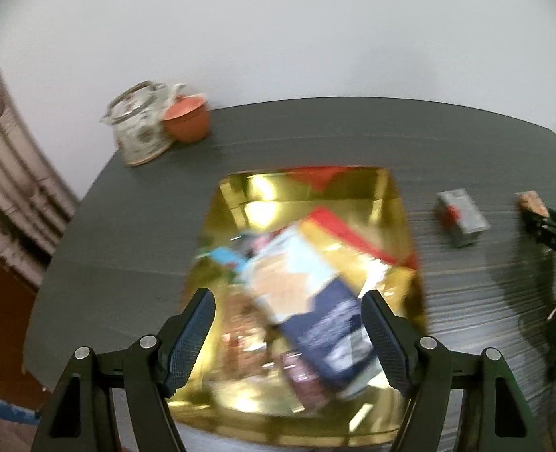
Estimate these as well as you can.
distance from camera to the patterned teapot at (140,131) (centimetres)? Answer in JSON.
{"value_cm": 36.1}

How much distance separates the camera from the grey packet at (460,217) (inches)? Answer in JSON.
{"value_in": 7.9}

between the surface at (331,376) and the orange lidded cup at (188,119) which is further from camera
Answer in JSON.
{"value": "orange lidded cup at (188,119)"}

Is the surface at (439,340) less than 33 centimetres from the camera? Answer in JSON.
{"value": true}

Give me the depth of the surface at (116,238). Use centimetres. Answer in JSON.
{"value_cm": 30.2}

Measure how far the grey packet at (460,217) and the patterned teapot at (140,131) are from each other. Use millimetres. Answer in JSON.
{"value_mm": 482}

